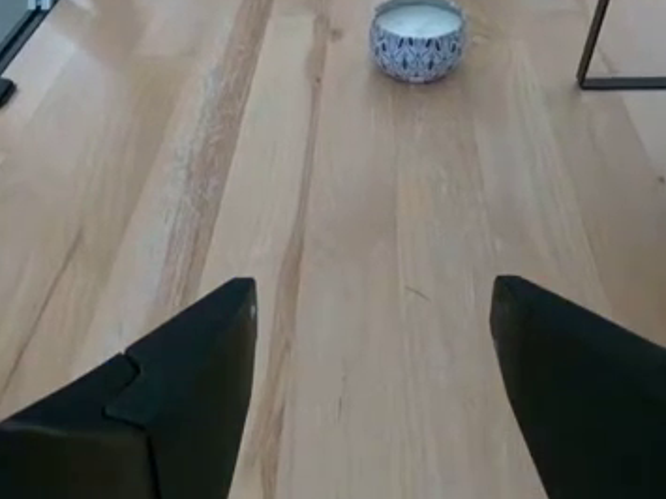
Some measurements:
the small patterned candle cup alignment move from the gripper axis (inches; use signs: + is right and up): (2.2, 0.7)
the small patterned candle cup along-axis distance ahead of gripper (inches): 11.6
